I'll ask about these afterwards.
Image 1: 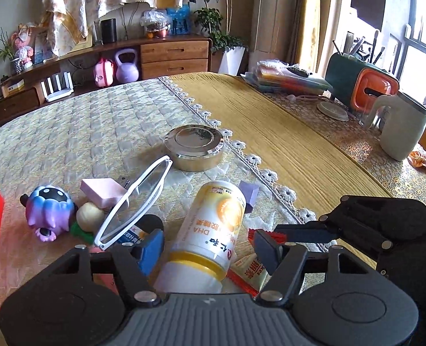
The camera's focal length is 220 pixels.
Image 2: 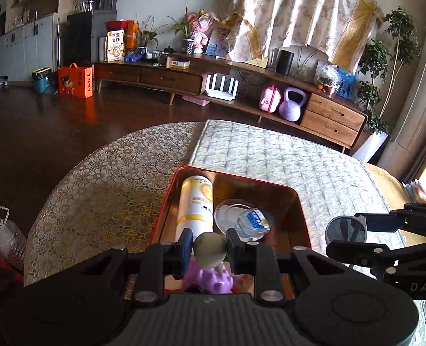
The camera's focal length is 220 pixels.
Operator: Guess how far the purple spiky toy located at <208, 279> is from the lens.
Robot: approx. 18.4 cm
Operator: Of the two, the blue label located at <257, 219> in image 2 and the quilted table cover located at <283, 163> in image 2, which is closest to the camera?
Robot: the blue label
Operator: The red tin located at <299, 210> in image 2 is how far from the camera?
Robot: approx. 28.5 cm
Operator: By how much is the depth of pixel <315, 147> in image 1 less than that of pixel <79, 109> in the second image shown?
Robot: 126.3 cm
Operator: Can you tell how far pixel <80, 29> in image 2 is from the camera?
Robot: approx. 147.8 cm
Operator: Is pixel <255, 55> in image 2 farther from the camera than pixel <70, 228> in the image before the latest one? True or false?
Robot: true
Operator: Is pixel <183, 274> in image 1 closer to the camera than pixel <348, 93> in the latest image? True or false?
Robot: true
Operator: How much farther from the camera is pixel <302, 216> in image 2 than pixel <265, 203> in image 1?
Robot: 4.5 cm
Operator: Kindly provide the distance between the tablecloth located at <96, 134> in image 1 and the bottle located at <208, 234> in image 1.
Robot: approx. 27.3 cm
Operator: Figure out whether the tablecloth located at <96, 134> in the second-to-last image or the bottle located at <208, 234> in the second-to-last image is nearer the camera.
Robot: the bottle
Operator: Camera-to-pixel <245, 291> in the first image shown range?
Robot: approx. 15.2 cm
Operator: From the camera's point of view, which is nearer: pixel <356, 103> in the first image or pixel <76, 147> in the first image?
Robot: pixel <76, 147> in the first image
